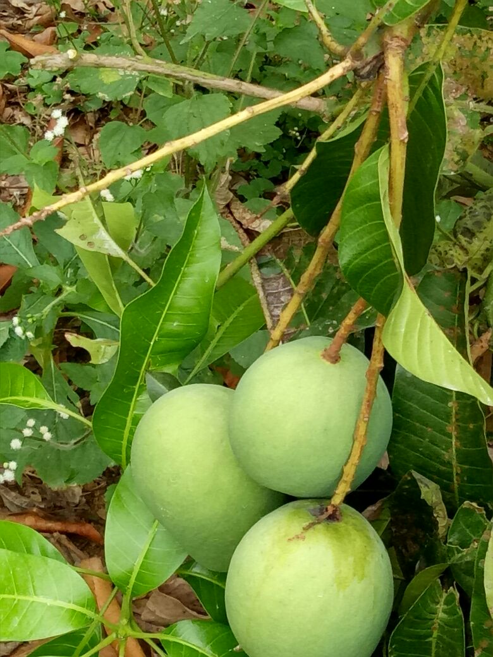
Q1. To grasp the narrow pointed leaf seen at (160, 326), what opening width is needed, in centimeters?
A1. 5 cm

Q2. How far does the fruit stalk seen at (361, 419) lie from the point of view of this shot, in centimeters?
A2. 48 cm

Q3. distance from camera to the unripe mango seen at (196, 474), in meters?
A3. 0.54 m

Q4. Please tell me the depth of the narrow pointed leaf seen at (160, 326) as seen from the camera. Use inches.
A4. 24 in

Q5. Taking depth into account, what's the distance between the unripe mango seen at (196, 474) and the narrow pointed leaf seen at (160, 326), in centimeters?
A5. 11 cm

